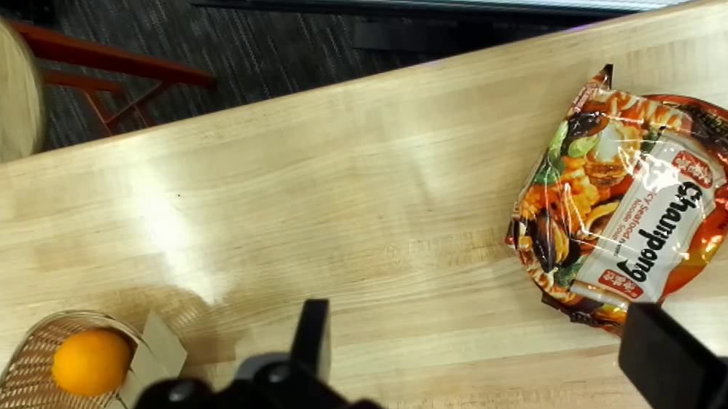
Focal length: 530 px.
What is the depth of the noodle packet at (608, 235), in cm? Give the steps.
Real size ≈ 16.4 cm
Endpoints: (564, 311), (691, 97)
Size in pixels = √((691 − 564)² + (311 − 97)²) = 249 px
Distance = focal length × real size / size in pixels = 530 × 16.4 / 249 = 34.9 cm
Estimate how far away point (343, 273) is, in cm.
43.9
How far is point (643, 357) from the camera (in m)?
0.147
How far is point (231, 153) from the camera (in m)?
0.437
